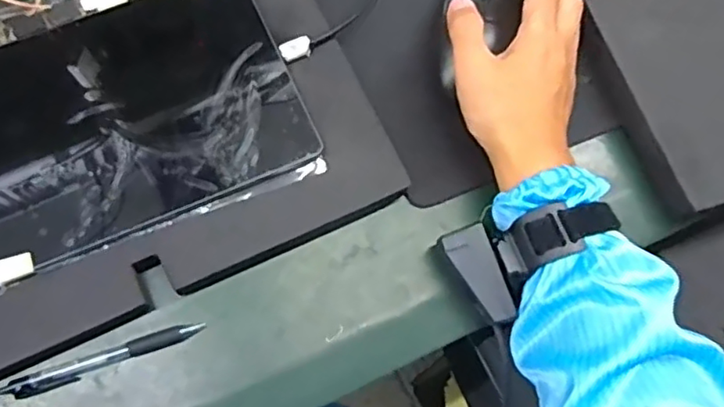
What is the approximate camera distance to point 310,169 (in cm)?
42.7

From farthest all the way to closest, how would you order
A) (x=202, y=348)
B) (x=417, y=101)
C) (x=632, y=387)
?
(x=417, y=101) > (x=202, y=348) > (x=632, y=387)

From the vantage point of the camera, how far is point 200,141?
0.414m

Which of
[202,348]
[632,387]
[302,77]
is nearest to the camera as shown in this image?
[632,387]

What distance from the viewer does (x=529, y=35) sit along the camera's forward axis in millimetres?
442

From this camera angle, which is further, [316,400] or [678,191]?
[678,191]

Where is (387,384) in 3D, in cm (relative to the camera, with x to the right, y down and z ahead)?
(4.4, 33.4, 112.1)

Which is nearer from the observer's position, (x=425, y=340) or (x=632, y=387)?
(x=632, y=387)

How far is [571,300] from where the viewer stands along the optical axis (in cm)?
39.1

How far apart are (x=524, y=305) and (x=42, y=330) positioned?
0.318 meters

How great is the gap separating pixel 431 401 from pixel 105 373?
2.083 ft

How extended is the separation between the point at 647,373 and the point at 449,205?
0.171 metres

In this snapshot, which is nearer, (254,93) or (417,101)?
(254,93)

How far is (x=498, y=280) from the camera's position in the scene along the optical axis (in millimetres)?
421

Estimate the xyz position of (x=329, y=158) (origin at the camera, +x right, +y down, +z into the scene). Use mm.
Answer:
(-24, -32, 433)

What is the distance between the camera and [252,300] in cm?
42.0

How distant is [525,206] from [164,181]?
0.782 ft

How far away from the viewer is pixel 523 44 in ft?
1.450

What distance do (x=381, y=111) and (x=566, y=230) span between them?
166 mm

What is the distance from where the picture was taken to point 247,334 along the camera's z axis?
1.353 ft

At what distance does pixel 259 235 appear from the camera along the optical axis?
412 mm

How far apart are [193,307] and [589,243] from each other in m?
0.263

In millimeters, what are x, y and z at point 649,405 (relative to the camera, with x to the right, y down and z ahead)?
(159, 114, 362)
